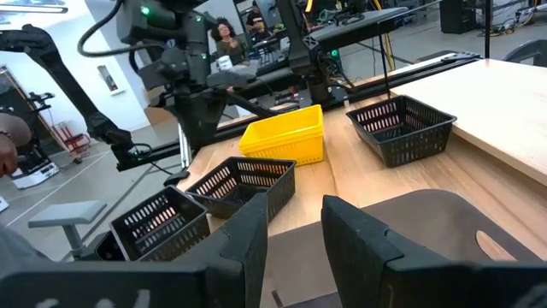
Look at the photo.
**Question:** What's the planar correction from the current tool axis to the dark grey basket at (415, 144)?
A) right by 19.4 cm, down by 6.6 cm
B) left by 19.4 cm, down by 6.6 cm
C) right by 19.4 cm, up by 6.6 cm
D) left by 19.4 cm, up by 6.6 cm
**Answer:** A)

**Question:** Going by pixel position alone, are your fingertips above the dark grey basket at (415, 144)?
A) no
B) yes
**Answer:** A)

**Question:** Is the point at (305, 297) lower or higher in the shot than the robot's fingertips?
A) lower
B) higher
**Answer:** A)

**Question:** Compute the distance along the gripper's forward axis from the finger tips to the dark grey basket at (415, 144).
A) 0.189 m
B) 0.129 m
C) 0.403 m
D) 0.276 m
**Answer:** D)

